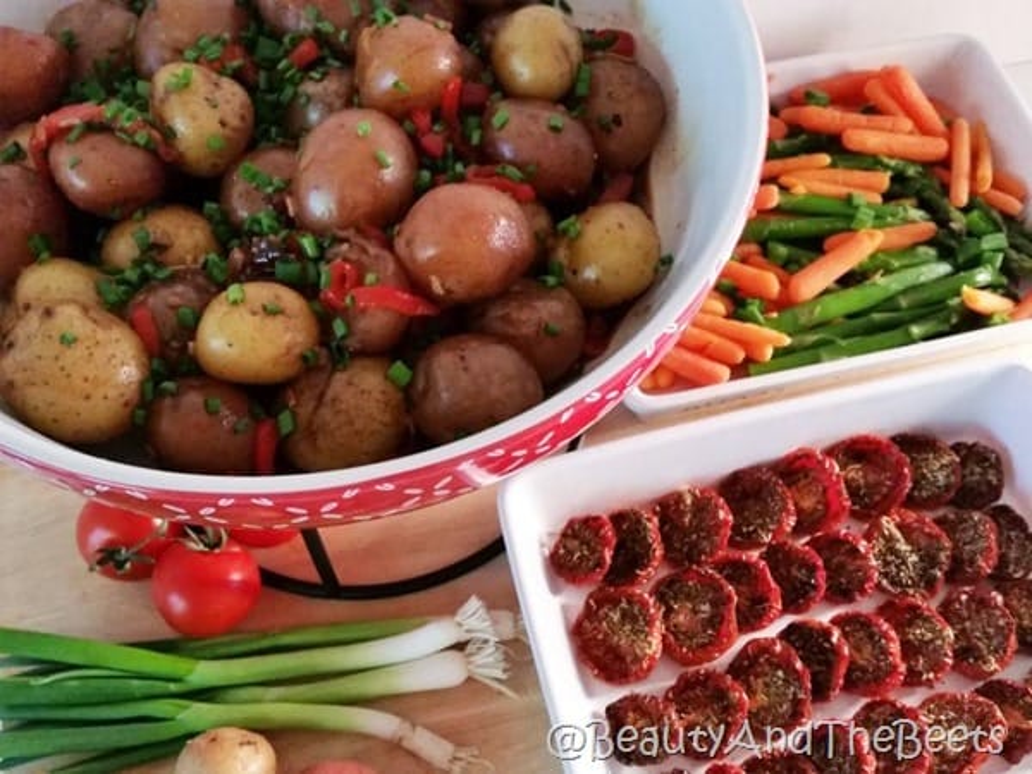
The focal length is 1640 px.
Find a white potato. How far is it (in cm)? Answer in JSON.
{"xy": [255, 334], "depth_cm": 50.5}
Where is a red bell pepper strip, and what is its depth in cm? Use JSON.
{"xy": [393, 300], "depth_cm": 51.4}
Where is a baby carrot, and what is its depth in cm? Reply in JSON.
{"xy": [841, 121], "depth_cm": 80.2}
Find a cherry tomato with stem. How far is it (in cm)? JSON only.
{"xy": [205, 583], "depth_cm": 60.6}
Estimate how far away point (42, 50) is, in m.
0.568
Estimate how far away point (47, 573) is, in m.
0.651
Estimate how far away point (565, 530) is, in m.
0.630
